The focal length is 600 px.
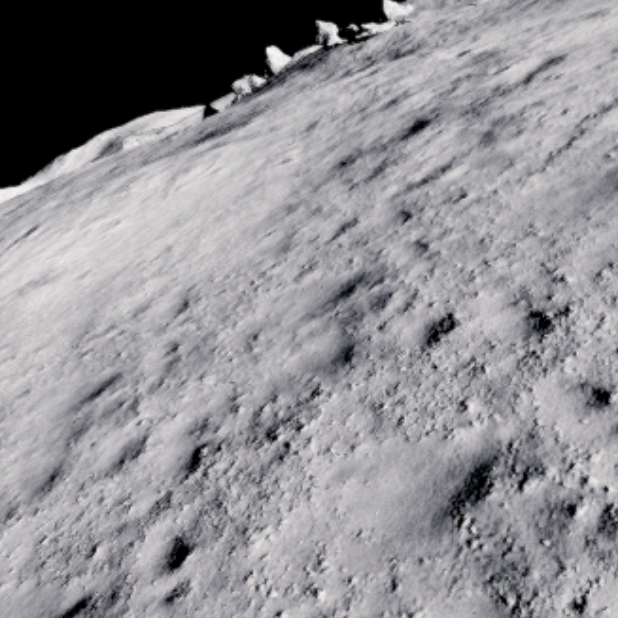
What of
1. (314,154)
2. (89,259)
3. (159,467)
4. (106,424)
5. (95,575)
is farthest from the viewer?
(314,154)

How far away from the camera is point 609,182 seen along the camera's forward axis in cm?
939

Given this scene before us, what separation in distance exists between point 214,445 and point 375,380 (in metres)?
2.00

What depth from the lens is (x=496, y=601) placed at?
4.50 m

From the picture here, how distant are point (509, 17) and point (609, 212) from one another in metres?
25.6

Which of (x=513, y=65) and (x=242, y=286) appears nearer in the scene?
(x=242, y=286)

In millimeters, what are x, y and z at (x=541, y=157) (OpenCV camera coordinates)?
(3753, -2517, 11026)

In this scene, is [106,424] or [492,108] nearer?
[106,424]

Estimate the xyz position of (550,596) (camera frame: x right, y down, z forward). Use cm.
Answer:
(160, 197, 443)

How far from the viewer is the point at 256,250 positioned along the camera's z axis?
1164 cm

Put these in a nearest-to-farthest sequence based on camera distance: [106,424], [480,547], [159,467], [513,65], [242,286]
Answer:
1. [480,547]
2. [159,467]
3. [106,424]
4. [242,286]
5. [513,65]

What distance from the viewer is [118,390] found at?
8824mm

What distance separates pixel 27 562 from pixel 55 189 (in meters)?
32.2

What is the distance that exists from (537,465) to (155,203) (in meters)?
13.0

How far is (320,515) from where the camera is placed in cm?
564

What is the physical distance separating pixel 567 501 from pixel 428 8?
281 feet

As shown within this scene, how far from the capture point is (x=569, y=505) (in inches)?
197

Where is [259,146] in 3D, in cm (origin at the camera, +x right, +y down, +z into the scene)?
(-157, -476, 1787)

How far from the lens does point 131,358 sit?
955 cm

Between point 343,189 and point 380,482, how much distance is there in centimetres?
826

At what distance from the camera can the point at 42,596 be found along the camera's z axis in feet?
19.0

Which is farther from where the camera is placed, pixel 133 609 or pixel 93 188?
pixel 93 188

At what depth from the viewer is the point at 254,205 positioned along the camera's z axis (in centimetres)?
1380
